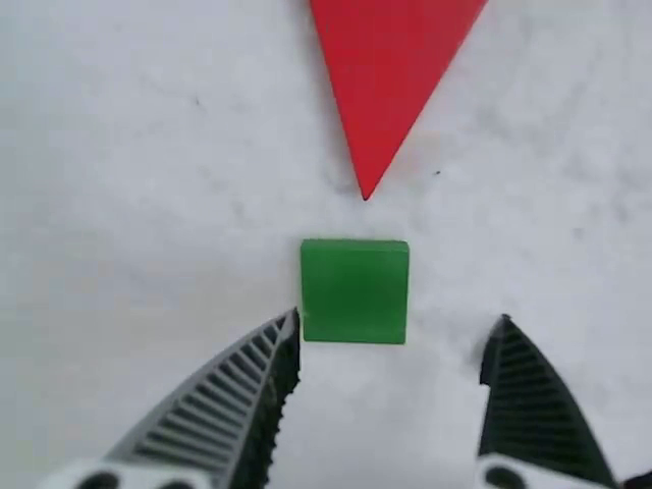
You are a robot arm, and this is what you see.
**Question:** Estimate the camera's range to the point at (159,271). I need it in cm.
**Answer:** Around 16.5 centimetres

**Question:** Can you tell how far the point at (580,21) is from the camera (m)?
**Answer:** Around 0.128 metres

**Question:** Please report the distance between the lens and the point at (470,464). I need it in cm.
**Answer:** Around 18.0 centimetres

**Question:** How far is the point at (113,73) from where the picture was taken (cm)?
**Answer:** Around 14.4 centimetres

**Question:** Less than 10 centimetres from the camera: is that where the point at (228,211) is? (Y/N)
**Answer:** N

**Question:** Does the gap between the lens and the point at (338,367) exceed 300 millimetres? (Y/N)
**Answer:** N

